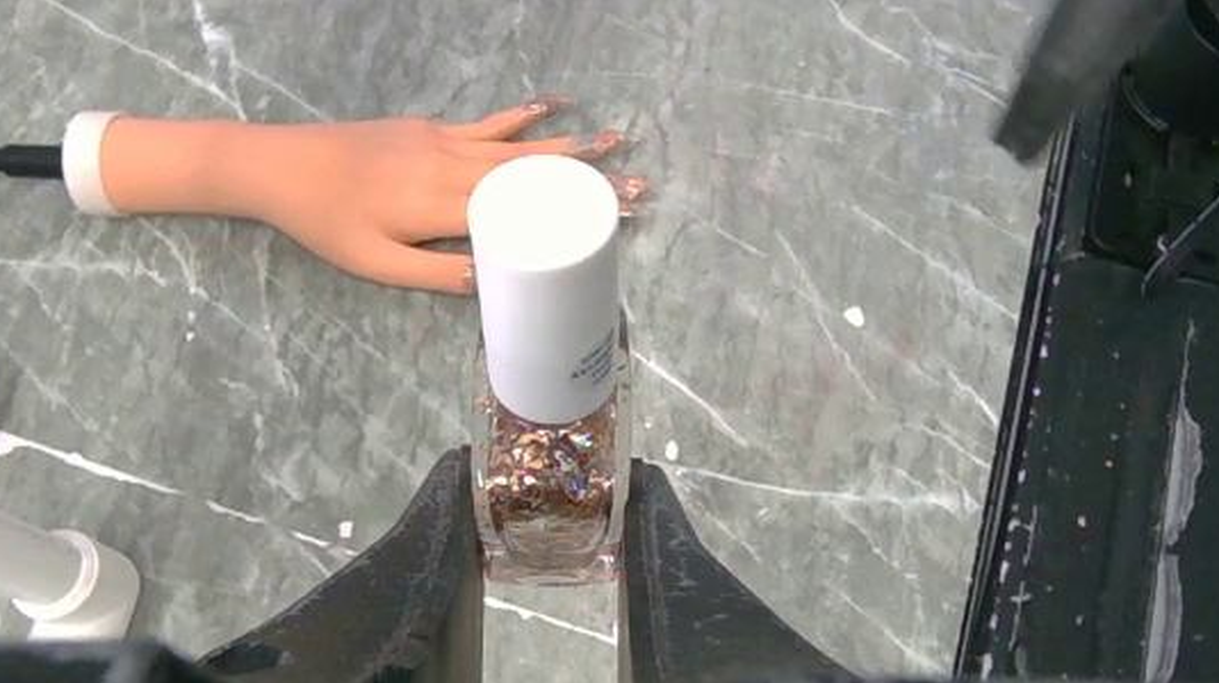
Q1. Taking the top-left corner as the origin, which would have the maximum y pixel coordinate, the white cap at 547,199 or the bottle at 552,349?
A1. The bottle

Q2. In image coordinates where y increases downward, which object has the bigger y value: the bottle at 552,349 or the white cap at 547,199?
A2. The bottle

